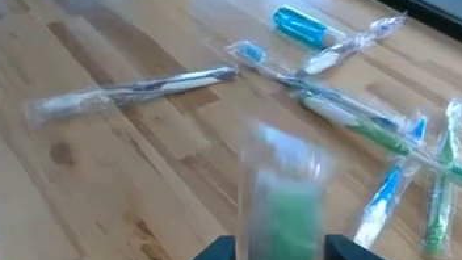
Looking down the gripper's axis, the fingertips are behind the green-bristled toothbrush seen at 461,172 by 8.3 inches.
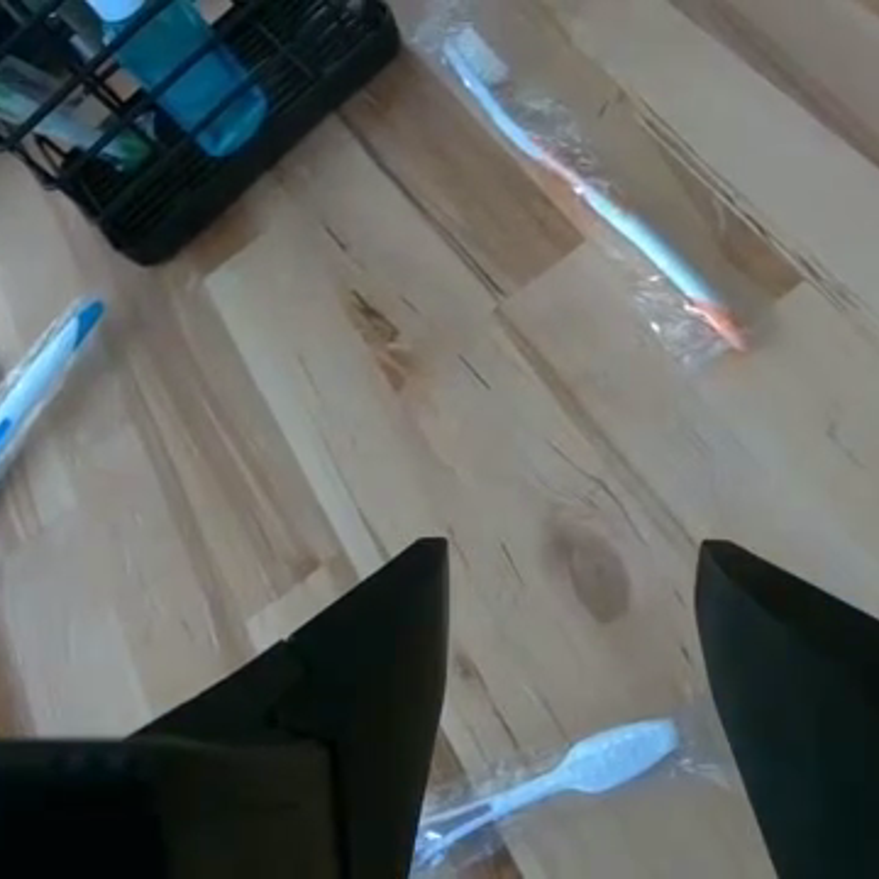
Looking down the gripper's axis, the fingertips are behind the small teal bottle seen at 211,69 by 9.5 inches.
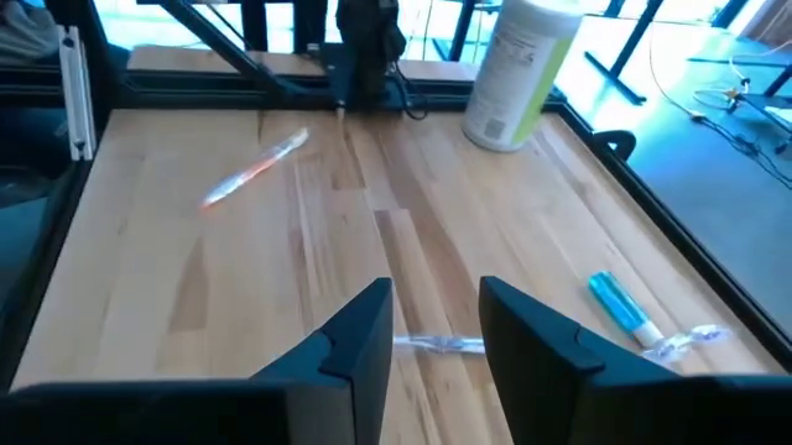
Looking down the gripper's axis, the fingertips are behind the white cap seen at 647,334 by 10.1 inches.
